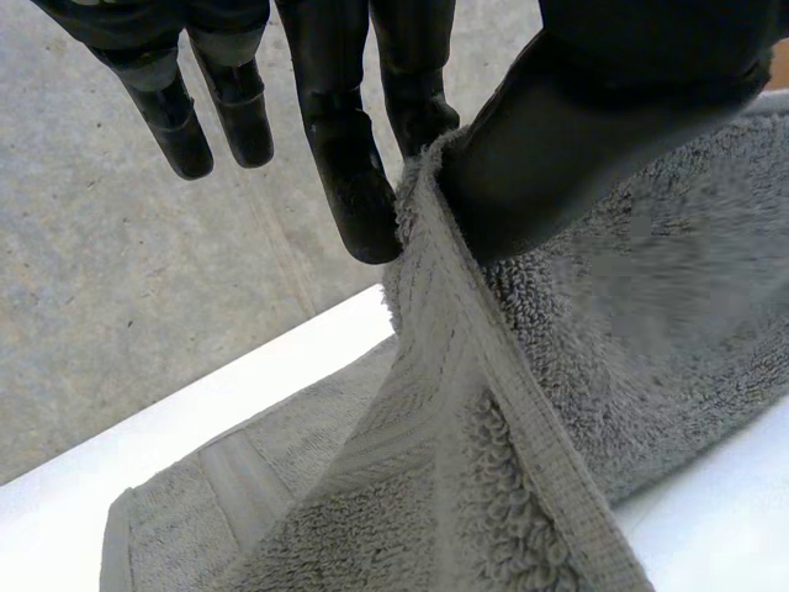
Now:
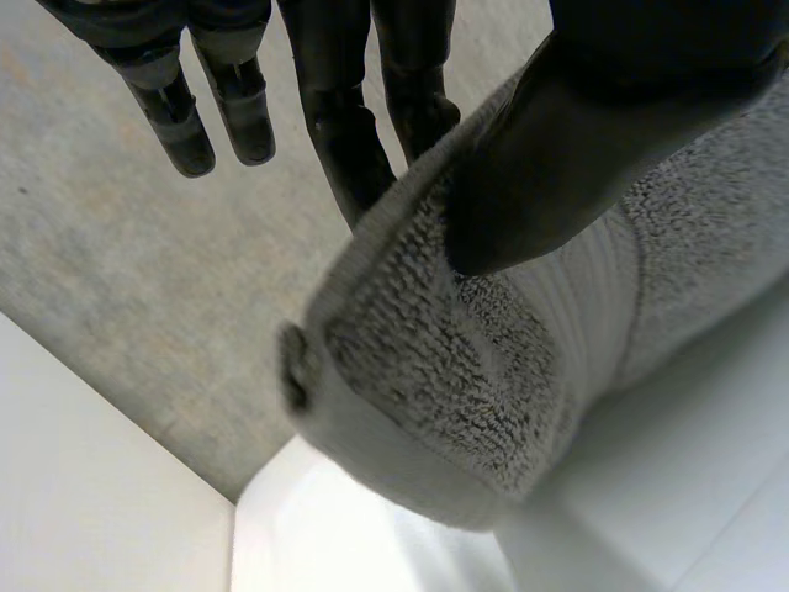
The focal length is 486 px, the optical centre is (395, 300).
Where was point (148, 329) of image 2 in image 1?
out of view
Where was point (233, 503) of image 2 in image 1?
out of view
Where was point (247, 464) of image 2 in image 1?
out of view
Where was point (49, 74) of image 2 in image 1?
out of view
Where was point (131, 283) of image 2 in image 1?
out of view
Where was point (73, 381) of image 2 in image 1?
out of view
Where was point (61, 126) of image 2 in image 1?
out of view
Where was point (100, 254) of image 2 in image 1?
out of view
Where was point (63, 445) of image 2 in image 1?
out of view
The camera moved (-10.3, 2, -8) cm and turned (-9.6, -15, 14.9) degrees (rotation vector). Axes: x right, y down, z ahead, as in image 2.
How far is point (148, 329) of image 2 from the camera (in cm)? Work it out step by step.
Match in image 1: out of view, so can't triangulate
Depth ≈ 64.4 cm
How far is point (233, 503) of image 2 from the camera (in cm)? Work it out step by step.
Match in image 1: out of view, so can't triangulate
Depth ≈ 68.9 cm
